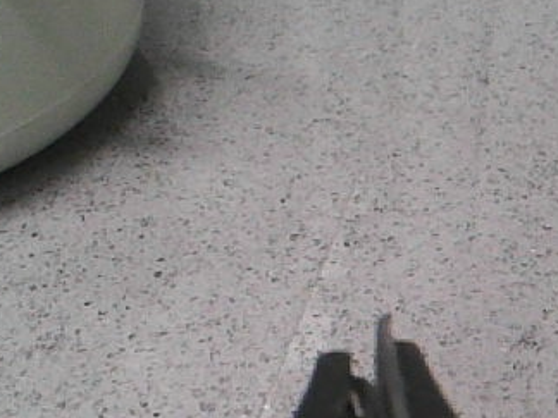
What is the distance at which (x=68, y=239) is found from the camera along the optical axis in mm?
358

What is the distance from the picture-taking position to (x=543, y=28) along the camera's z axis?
45.6cm

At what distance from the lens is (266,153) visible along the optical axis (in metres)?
0.390

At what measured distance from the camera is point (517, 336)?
307 mm

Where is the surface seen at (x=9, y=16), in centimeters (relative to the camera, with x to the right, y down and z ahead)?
(-10.1, -7.3, 32.9)

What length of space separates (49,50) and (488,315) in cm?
20.2

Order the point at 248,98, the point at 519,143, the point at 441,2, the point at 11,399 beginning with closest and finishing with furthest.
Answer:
the point at 11,399
the point at 519,143
the point at 248,98
the point at 441,2

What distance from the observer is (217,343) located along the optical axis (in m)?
0.314

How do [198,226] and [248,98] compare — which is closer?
[198,226]

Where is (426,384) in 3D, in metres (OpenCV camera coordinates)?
(0.017, 0.021, 0.100)

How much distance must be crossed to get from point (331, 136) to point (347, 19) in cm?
10.6

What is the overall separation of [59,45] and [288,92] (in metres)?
0.118

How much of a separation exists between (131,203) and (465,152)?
0.151 m

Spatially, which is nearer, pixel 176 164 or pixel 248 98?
pixel 176 164

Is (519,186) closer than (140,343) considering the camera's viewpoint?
No

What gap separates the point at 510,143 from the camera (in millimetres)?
387

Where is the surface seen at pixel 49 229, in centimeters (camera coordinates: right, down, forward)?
(-9.5, 0.8, 36.3)

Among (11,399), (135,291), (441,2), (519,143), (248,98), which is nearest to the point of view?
(11,399)

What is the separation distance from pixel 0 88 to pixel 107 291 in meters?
0.089

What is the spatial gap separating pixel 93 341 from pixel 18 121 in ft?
0.322

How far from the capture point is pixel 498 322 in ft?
1.024

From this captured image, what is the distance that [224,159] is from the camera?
390 millimetres

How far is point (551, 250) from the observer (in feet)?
1.102
